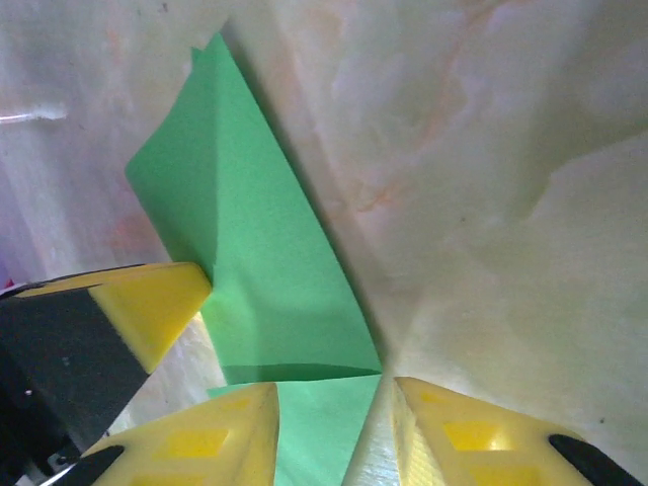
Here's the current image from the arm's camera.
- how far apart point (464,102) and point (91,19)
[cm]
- 15.8 centimeters
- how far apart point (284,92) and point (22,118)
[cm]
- 25.3 centimeters
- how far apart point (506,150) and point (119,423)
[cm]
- 43.1 centimeters
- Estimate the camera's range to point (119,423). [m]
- 0.379 meters
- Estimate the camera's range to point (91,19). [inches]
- 6.1 inches
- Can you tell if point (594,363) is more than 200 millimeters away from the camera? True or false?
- false
